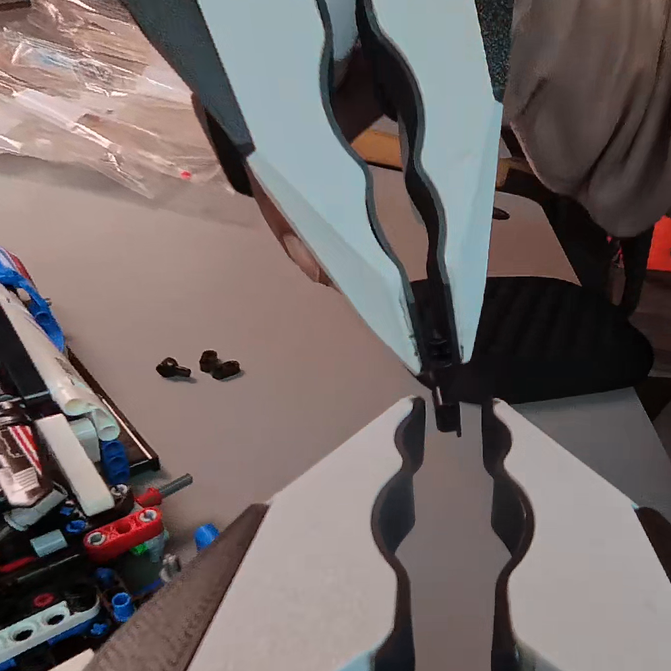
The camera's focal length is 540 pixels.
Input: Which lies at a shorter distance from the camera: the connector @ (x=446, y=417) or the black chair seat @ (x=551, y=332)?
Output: The connector is in front.
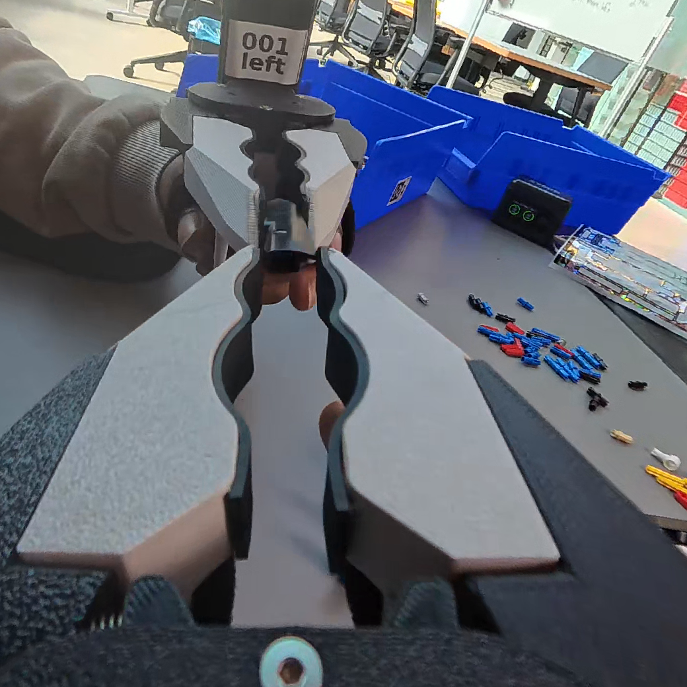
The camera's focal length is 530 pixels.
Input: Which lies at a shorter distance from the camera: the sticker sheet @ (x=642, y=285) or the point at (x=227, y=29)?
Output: The point at (x=227, y=29) is in front.
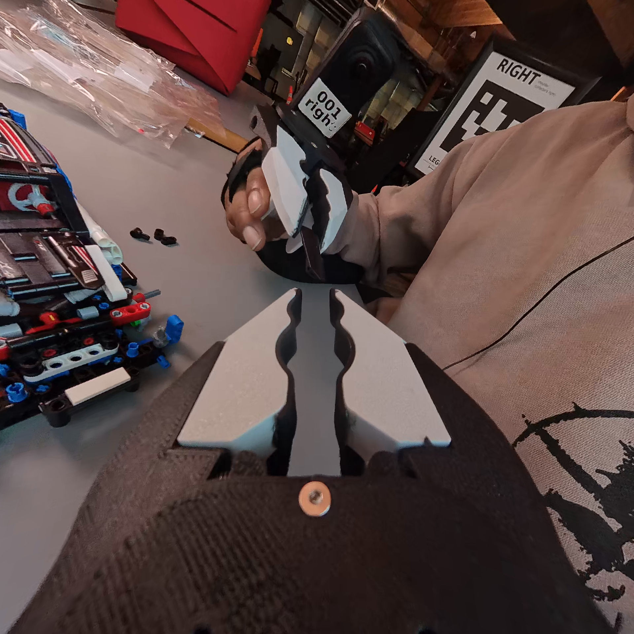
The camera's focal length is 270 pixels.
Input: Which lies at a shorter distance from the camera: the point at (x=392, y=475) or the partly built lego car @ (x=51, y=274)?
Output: The point at (x=392, y=475) is in front.
